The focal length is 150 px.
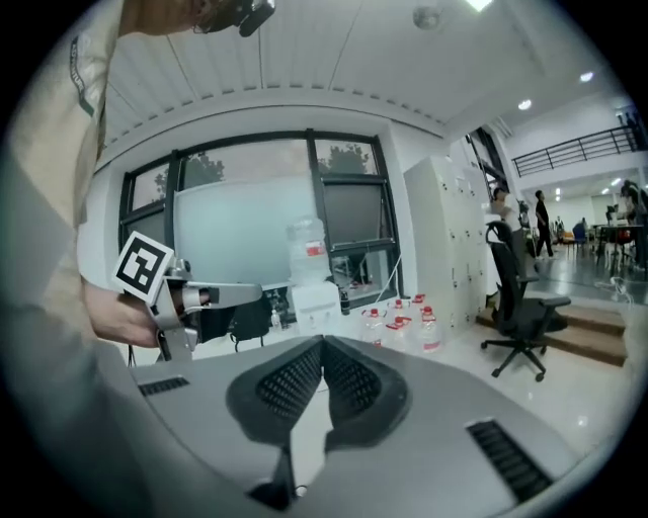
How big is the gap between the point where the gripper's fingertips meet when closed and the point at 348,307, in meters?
1.561

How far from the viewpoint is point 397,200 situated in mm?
1703

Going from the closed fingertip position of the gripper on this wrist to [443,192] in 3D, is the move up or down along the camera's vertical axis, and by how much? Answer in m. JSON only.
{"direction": "up", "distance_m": 0.679}

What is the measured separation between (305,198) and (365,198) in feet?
2.428

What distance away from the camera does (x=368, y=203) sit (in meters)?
1.814

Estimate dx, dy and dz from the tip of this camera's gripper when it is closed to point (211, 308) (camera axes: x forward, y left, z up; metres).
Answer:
(0.049, 0.134, -0.004)

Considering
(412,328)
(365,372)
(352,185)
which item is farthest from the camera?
(352,185)

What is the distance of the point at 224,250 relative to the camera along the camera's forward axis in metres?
1.434

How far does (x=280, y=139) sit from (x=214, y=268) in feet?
5.534

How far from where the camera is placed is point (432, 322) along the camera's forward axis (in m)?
1.003

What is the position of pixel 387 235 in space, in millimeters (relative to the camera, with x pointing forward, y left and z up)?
(1884, -771, 332)

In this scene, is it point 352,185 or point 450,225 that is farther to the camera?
point 352,185

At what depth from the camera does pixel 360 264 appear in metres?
1.978

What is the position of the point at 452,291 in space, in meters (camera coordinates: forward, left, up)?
(1.174, -1.154, -0.287)

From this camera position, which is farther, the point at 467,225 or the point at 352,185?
the point at 352,185

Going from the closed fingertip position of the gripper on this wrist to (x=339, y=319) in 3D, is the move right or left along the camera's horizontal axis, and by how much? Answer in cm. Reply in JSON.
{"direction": "right", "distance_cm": 9.1}

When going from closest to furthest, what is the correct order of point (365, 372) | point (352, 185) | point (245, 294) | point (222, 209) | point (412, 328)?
point (365, 372), point (245, 294), point (412, 328), point (222, 209), point (352, 185)

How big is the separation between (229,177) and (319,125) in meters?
1.227

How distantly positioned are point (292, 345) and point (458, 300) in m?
1.757

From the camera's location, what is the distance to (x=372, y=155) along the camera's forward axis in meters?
1.851

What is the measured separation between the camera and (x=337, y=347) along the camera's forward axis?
0.290 feet

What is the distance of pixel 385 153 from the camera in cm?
170.5

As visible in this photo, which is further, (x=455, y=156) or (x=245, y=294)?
(x=455, y=156)

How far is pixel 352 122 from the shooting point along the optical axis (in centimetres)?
149.1

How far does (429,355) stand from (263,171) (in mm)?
2420

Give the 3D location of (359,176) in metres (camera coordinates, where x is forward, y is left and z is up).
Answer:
(1.680, -0.389, 1.016)

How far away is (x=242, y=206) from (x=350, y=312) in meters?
1.645
